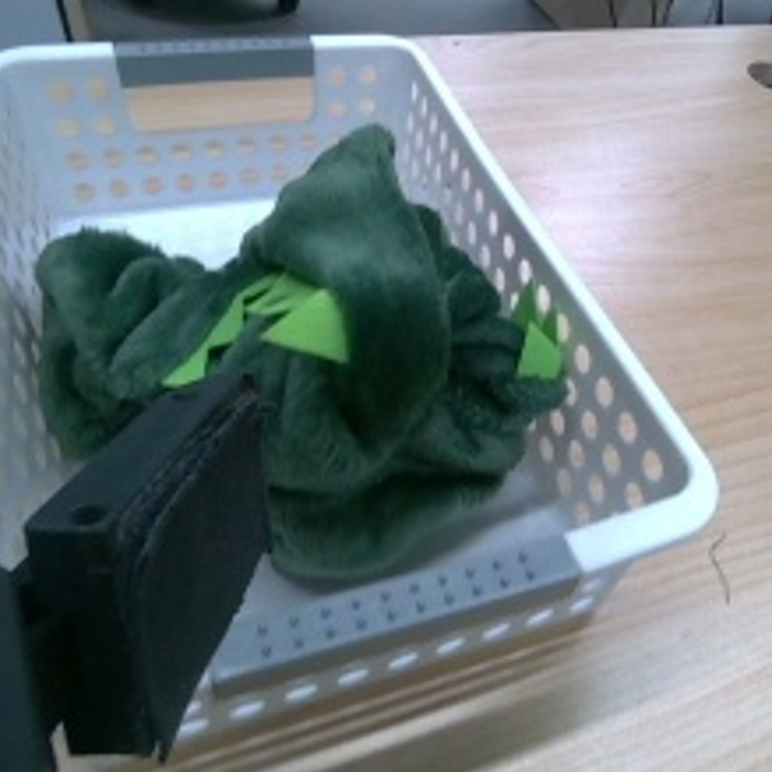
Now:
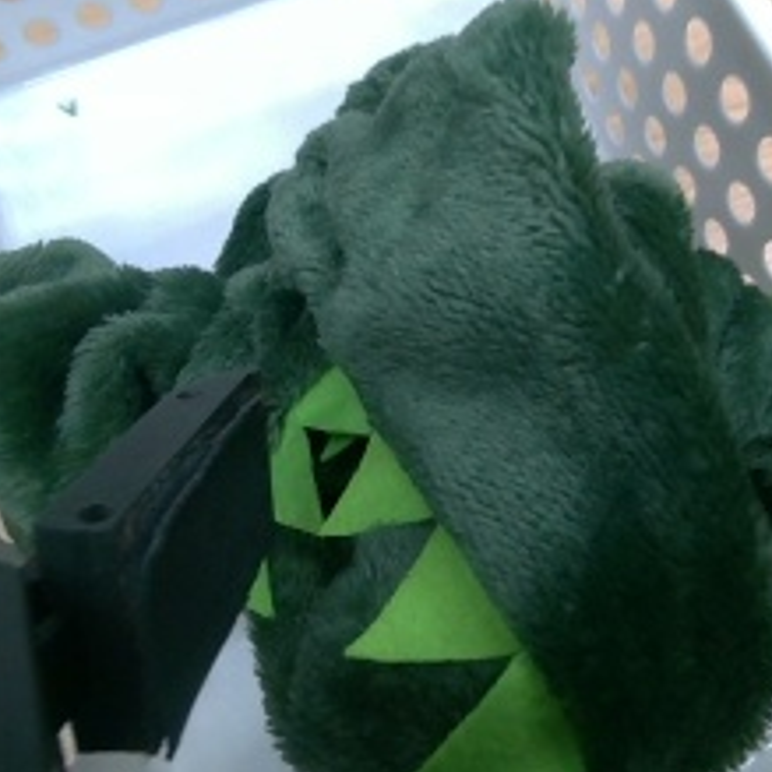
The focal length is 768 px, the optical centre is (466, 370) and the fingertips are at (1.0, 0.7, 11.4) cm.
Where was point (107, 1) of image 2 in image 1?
[163, 179]
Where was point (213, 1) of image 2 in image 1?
[223, 192]
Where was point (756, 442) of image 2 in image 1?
[475, 343]
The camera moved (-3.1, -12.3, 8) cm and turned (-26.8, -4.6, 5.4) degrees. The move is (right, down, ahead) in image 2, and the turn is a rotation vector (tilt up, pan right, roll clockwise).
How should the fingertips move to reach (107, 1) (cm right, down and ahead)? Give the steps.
Match in image 1: (163, 179)
Lens distortion: small
With the camera's turn undone = (163, 179) rotated by (26.8, 4.6, -5.4) degrees = (125, -237)
Disparity in y = -237 - 1 = -238 px
Pixels from centre = -237 - 370 = -607 px
Depth = (focal length × move down - pixels from centre × move ahead) / disparity = (768 × (-12.3) - (-607) × 8) / (-238) = (-9446.4 - (-4856)) / (-238) = -4590.4 / (-238) = 19.3 cm
Right of the camera = (x - centre x) × depth / focal length = (107 - 466) × 19.3 / 768 = -9.0 cm
Down from the camera = (y - centre y) × depth / focal length = (1 - 370) × 19.3 / 768 = -9.3 cm
From the fingertips = (right, down, depth) - fingertips = (-9.0, -9.3, 19.3) - (1.0, 0.7, 11.4) = (-10.0, -10.0, 7.9) cm
Would closing now pinch that exact spot? no
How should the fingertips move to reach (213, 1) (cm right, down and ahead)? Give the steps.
Match in image 1: (223, 192)
Lens distortion: small
With the camera's turn undone = (223, 192) rotated by (26.8, 4.6, -5.4) degrees = (199, -228)
Disparity in y = -228 - 1 = -229 px
Pixels from centre = -228 - 370 = -598 px
Depth = (focal length × move down - pixels from centre × move ahead) / disparity = (768 × (-12.3) - (-598) × 8) / (-229) = (-9446.4 - (-4784)) / (-229) = -4662.4 / (-229) = 20.4 cm
Right of the camera = (x - centre x) × depth / focal length = (213 - 466) × 20.4 / 768 = -6.7 cm
Down from the camera = (y - centre y) × depth / focal length = (1 - 370) × 20.4 / 768 = -9.8 cm
From the fingertips = (right, down, depth) - fingertips = (-6.7, -9.8, 20.4) - (1.0, 0.7, 11.4) = (-7.7, -10.5, 9.0) cm
Would closing now pinch that exact spot? no
